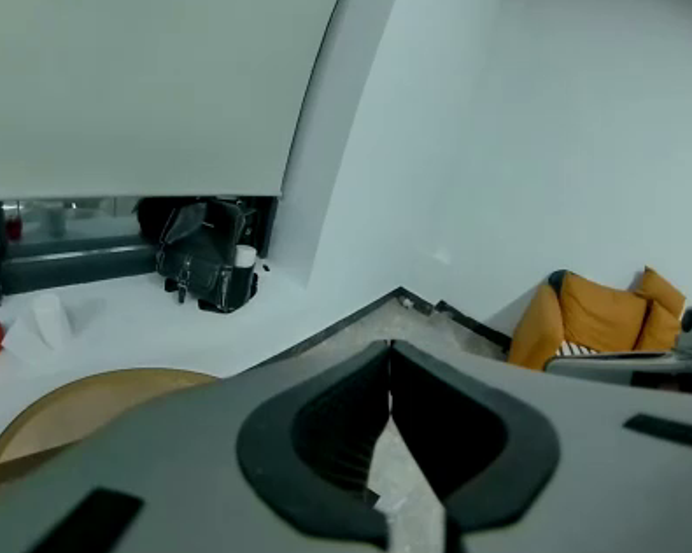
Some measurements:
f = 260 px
Give a pixel on the black bag, and its distance along the optical axis in metres.
Answer:
(207, 254), 0.7 m
Find the distance between the surface at (498, 203) and the camera. Roughly is fine.
Answer:
Around 1.4 m.
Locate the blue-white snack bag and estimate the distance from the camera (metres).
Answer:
I can't find the blue-white snack bag in this picture.
